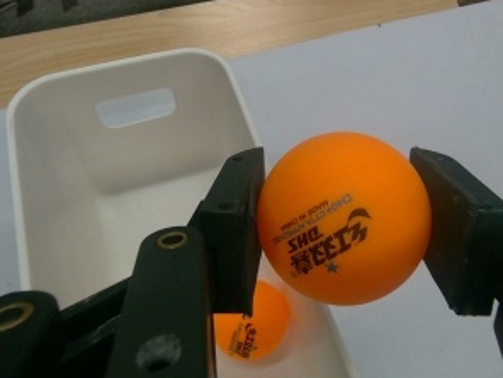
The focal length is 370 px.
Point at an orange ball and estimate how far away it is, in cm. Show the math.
Position in the image: (247, 336)
Edges: (222, 349), (286, 301)
Size in the image = √((286 − 222)² + (349 − 301)²) = 80 px
Real size ≈ 3.9 cm
Depth = focal length × real size / size in the image = 370 × 3.9 / 80 = 18.0 cm
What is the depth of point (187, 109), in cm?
21.3
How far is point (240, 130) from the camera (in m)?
0.188
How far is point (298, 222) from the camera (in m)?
0.083
